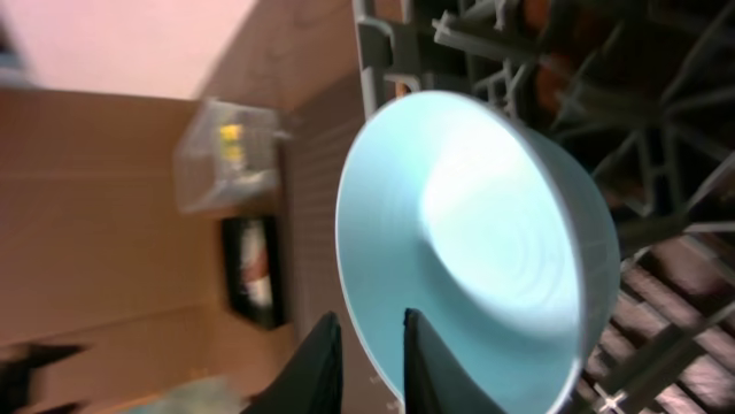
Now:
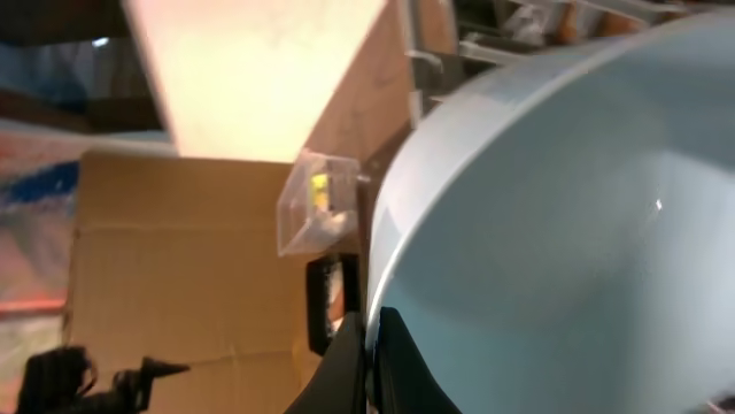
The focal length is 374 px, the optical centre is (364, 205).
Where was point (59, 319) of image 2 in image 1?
out of view
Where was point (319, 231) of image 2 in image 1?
[232, 189]
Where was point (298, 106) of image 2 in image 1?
[196, 37]
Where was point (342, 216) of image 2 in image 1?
[261, 175]
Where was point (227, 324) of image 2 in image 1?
[125, 284]
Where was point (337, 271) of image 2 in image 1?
[252, 230]
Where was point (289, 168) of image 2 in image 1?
[187, 106]
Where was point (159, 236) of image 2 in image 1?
[19, 188]
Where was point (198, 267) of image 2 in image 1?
[80, 223]
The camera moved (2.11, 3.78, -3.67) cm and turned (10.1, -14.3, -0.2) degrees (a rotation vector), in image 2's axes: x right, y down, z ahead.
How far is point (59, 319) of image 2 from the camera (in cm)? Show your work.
In image 1: out of view, so can't triangulate
Estimated depth ≈ 95.4 cm
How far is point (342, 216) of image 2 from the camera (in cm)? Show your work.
In image 1: (261, 175)
Lens distortion: small
With the camera's turn undone = (261, 175) rotated by (-10.1, 14.3, 0.2) degrees = (357, 241)
Parallax in y = 241 - 216 = 25 px
Pixels from centre = 241 - 205 = 36 px
Depth = (focal length * move down - pixels from centre * move ahead) / parallax = (374 * 3.78 - 36 * (-3.67)) / 25 = (1413.72 - (-132.12)) / 25 = 1545.84 / 25 = 61.8 cm
